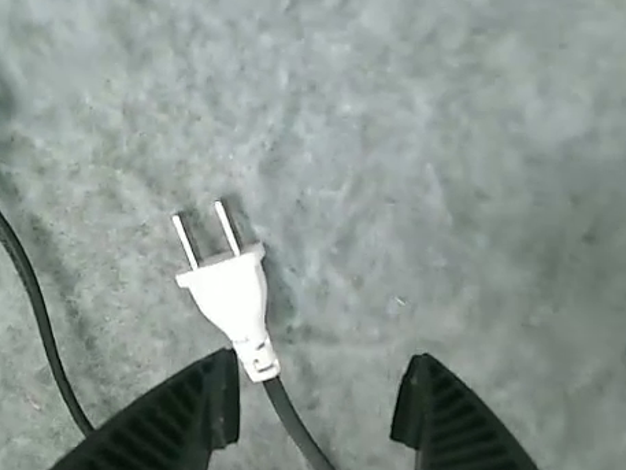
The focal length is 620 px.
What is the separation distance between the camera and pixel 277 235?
0.567 feet

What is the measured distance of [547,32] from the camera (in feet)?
0.50

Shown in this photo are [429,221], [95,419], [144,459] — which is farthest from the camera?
[95,419]

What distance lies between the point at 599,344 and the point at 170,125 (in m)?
0.14

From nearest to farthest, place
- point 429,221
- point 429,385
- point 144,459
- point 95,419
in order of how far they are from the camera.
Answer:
point 144,459
point 429,385
point 429,221
point 95,419

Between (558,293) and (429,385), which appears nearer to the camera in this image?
(429,385)

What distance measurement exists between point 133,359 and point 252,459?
0.180 feet

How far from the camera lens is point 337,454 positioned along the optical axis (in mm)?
206

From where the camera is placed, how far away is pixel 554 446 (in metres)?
0.20

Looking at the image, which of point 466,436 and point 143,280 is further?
point 143,280

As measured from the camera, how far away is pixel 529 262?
176 millimetres

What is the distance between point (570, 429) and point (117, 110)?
0.553 ft

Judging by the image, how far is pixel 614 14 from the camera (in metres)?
0.15

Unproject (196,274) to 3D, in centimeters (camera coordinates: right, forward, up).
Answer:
(-3.2, 16.9, -1.1)

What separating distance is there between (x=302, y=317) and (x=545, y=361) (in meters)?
0.07

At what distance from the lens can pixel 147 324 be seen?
0.609 ft

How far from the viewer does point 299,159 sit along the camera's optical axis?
16.4 centimetres

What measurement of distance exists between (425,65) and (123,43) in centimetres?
7.4

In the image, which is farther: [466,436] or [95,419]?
[95,419]

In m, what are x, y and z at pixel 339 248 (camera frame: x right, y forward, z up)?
(0.007, 0.174, -0.004)

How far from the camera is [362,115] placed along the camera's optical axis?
159mm

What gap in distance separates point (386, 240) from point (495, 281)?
0.03m

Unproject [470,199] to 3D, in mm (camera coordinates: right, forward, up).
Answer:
(42, 168, 9)
